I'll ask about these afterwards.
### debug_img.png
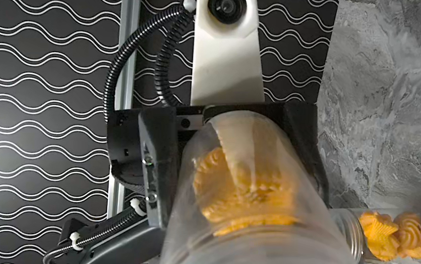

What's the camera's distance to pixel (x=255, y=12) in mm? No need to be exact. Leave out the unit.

208

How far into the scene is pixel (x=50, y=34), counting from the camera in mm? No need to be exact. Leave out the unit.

657

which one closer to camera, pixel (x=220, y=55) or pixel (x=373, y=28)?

pixel (x=220, y=55)

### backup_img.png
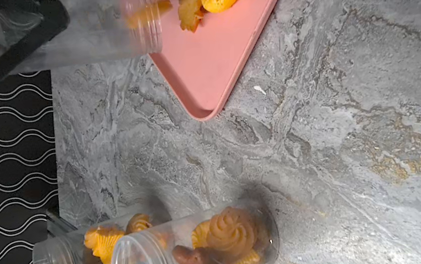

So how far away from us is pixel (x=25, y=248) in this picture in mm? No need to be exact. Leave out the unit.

755

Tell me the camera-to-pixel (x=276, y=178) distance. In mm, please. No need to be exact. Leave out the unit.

287

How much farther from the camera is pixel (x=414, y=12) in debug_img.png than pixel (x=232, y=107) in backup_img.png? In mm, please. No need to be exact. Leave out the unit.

108

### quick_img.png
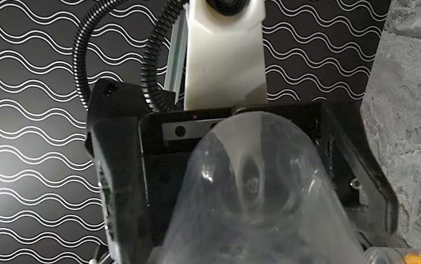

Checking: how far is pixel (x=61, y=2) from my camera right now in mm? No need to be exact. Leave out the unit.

654

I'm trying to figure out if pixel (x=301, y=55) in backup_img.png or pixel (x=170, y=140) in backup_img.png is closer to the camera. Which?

pixel (x=301, y=55) in backup_img.png

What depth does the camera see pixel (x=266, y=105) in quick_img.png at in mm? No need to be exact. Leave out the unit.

197

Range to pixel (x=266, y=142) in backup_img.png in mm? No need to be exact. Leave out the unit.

293

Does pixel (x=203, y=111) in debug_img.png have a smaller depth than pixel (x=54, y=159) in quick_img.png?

Yes.

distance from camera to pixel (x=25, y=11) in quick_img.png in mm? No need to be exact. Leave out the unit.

656

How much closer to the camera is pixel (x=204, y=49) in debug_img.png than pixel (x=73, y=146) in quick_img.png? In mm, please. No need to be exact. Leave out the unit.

499

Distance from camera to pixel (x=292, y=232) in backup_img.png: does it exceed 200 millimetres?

Yes.

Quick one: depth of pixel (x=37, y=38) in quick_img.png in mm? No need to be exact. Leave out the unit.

666

